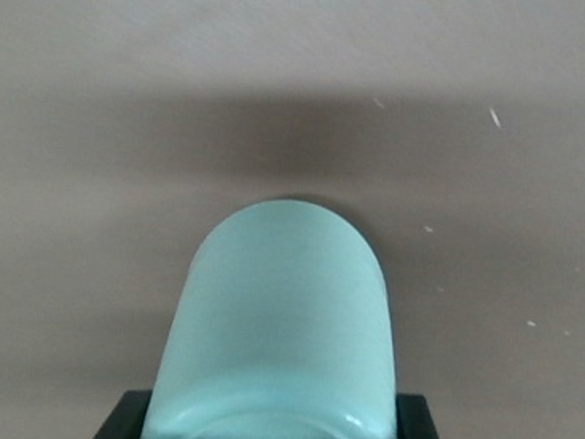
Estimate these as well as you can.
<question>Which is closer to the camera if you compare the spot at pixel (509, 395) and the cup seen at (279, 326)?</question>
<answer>cup seen at (279, 326)</answer>
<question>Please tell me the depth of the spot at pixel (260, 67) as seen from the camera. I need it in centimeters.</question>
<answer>20.6</answer>
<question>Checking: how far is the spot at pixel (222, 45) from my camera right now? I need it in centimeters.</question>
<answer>20.5</answer>
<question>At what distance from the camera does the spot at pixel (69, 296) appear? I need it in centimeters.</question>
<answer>23.1</answer>
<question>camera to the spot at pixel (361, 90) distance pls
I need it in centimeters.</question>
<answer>20.7</answer>
